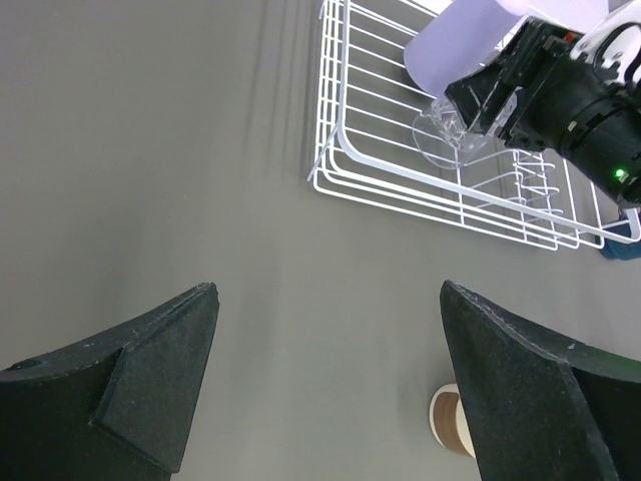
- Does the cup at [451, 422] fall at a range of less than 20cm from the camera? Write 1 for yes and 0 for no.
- 0
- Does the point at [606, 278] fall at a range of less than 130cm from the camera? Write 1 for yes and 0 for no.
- 1
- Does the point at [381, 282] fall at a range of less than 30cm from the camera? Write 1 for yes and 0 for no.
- 0
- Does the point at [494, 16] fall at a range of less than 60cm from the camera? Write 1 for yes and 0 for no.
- 1
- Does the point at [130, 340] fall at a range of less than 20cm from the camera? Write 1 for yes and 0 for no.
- 1
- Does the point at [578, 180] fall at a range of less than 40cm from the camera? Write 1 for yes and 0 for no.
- 0
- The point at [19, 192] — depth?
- Approximately 30.1cm.
